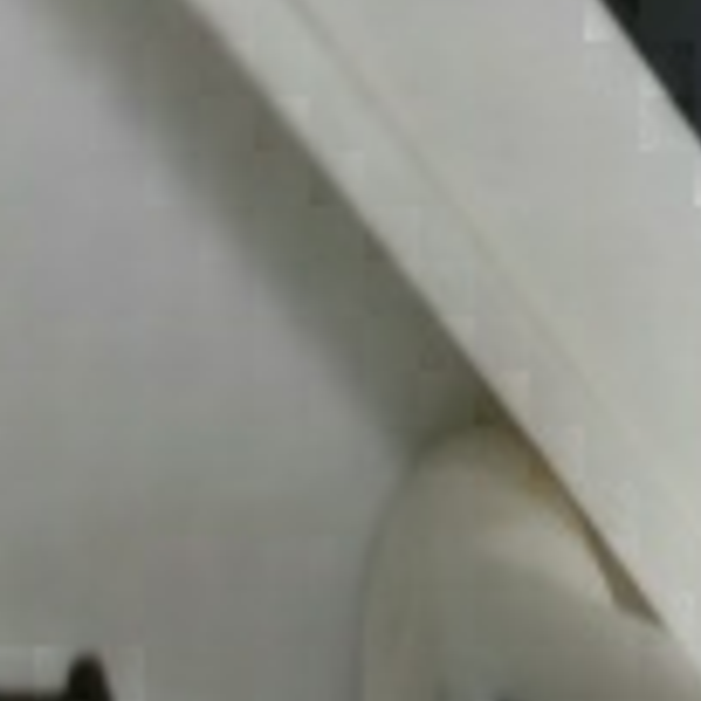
Along the camera's viewing axis, the point at 649,58 is 14.3 cm out.
Looking through the camera, the point at 326,243 is about 13.9 cm away.
For the point at 175,463 versus the point at 477,326, closer to the camera is the point at 477,326.
The point at 292,642 lies at roughly 14.6 cm from the camera.
The distance between the lens and the point at 326,635 is 14.5 cm.
The depth of the point at 216,264 is 13.9 cm.
